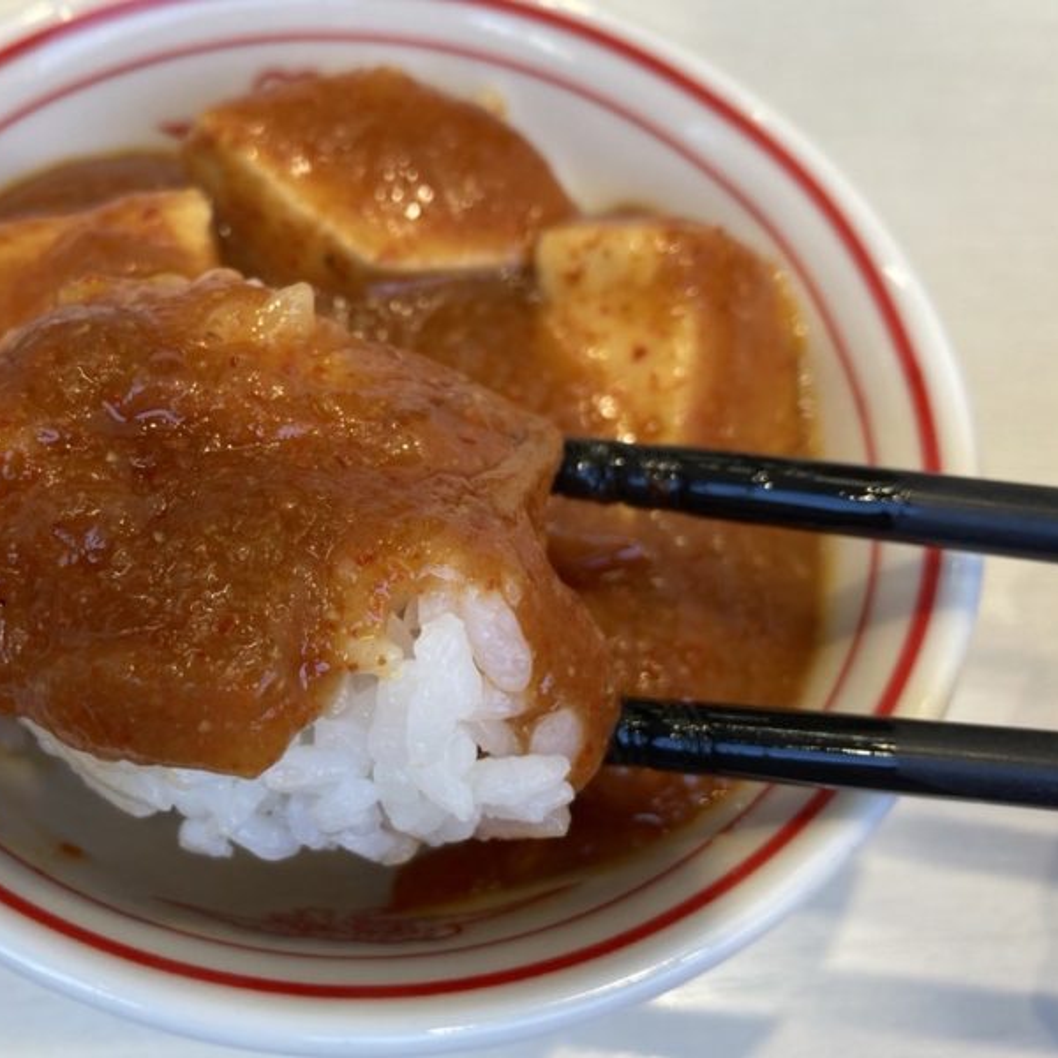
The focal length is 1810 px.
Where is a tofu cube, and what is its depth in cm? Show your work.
Position in the image: (371, 182)
Edges: (187, 164), (568, 200)
Apparent size = sqrt((568 - 187)**2 + (200 - 164)**2) = 383 px
Real size ~ 3.9 cm
Depth = focal length * real size / apparent size = 1810 * 3.9 / 383 = 18.4 cm
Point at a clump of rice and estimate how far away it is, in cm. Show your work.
Position in the image: (385, 753)
Edges: (110, 801), (570, 711)
Apparent size = sqrt((570 - 110)**2 + (801 - 711)**2) = 469 px
Real size ~ 3.8 cm
Depth = focal length * real size / apparent size = 1810 * 3.8 / 469 = 14.7 cm
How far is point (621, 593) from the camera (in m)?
0.169
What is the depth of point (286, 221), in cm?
18.3
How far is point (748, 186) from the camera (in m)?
0.182
